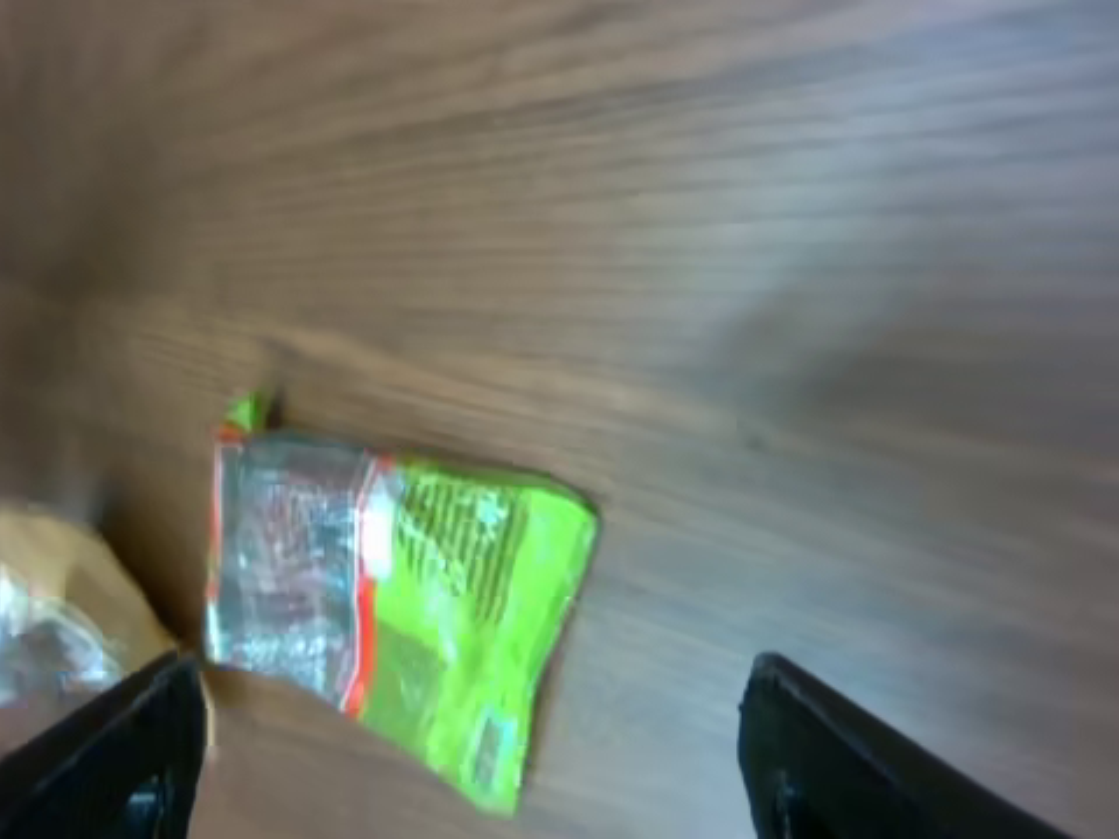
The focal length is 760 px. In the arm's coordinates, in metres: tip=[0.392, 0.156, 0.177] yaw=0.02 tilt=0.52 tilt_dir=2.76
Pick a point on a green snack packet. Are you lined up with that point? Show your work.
Green snack packet: at (399, 562)
Spot straight below the gripper: (724, 411)
Error right in the picture ≈ -0.116 m
Error up in the picture ≈ -0.072 m
Picture right, in the arm's axes = (cos(yaw), sin(yaw)) = (cos(0.02), sin(0.02)) = (1.000, 0.020)
Picture up, in the arm's axes = (-sin(yaw), cos(yaw)) = (-0.020, 1.000)
Move = error right × picture right + error up × picture up = -0.116 × (1.000, 0.020) + (-0.072) × (-0.020, 1.000) = (-0.115, -0.074) m
New position = tip + move = (0.392, 0.156) + (-0.115, -0.074) = (0.277, 0.082) m
Length of the move = √((-0.115)² + (-0.074)²) = 0.137 m
Lined up (within 0.02 m)? 0.137 ≥ 0.02, so no
